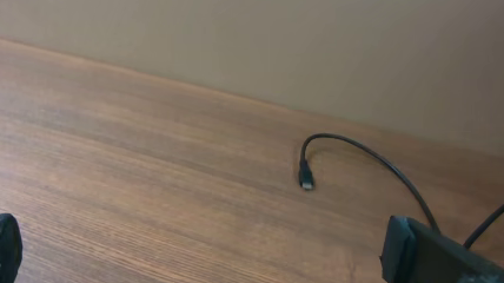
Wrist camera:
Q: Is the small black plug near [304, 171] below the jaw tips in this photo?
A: no
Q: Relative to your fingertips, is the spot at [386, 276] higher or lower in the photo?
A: lower
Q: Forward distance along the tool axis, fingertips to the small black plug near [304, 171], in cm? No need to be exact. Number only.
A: 31
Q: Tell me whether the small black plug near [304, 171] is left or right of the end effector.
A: right
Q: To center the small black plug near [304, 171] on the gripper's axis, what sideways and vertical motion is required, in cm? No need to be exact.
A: 11 to the right; 20 down
